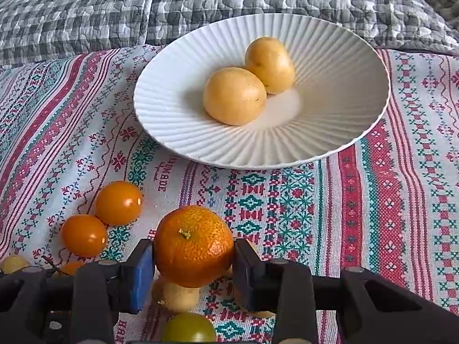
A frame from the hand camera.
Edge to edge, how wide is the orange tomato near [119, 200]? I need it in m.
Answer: 0.034 metres
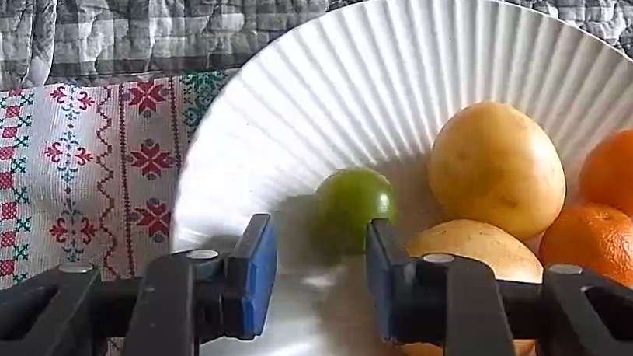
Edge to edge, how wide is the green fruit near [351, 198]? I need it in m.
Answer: 0.025 metres
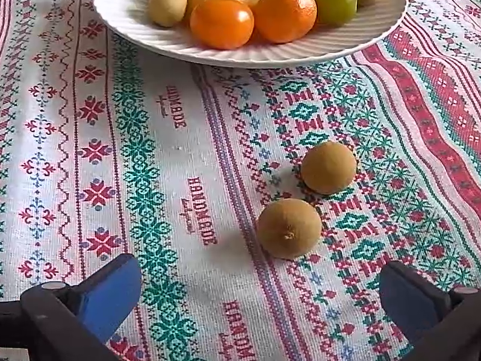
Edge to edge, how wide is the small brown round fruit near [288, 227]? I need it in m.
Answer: 0.027 metres
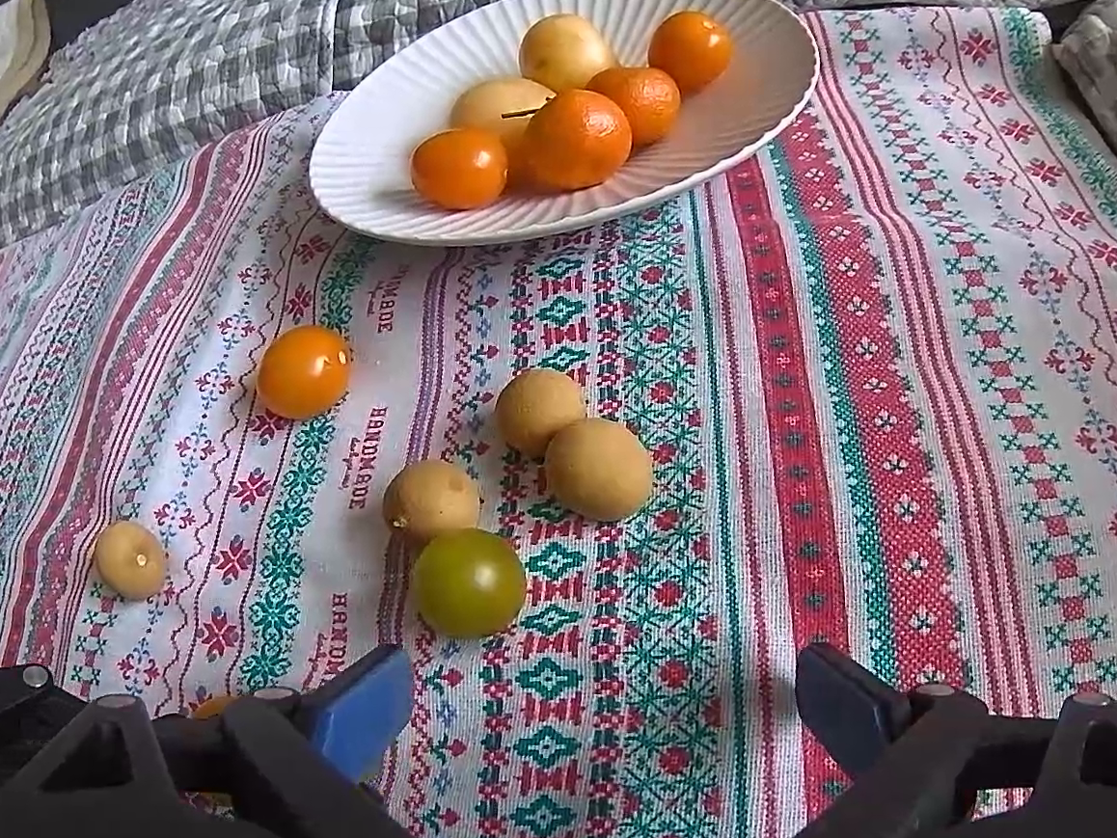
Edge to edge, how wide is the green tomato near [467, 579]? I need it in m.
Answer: 0.028 metres
